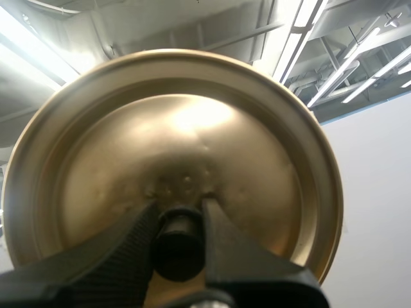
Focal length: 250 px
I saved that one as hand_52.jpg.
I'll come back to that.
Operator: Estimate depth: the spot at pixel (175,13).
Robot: about 1.72 metres
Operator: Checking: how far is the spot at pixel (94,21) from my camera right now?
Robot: about 1.69 metres
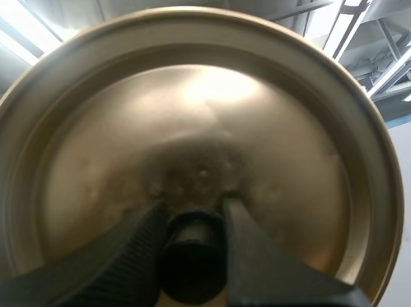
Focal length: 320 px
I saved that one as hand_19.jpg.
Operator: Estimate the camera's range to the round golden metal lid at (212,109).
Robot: about 0.14 metres
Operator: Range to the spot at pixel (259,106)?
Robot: about 0.14 metres
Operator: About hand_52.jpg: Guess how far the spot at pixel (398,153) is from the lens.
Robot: about 0.50 metres
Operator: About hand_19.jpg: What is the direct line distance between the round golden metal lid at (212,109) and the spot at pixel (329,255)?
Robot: about 0.08 metres
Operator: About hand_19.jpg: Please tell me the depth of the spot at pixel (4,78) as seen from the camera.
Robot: about 2.32 metres
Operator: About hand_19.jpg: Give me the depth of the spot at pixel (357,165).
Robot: about 0.14 metres
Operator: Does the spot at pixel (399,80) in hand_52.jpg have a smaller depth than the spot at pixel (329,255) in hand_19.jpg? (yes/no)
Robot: no
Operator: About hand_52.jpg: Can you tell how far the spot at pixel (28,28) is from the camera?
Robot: about 1.40 metres
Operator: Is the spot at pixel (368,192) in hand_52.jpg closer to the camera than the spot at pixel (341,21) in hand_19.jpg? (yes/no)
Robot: yes
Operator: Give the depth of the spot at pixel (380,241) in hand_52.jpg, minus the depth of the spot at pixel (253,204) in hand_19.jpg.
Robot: 0.33 metres
